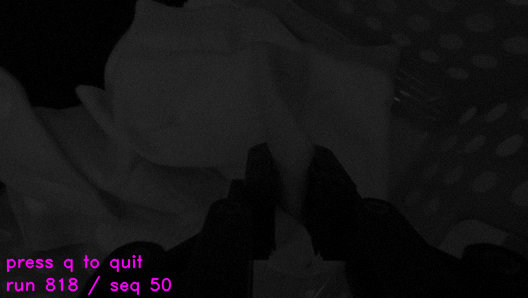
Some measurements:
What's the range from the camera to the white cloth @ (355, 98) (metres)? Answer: 0.127 m.
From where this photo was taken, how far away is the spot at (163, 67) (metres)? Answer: 0.094 m.
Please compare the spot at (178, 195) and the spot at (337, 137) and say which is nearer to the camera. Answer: The spot at (178, 195).
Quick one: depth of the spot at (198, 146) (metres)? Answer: 0.105 m.
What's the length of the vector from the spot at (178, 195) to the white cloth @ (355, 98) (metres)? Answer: 0.090 m.
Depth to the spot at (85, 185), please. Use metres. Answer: 0.106 m.
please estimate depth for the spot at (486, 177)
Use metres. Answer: 0.095 m.
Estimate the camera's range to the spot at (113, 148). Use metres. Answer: 0.111 m.
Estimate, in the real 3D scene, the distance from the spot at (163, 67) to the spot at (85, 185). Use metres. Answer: 0.057 m.
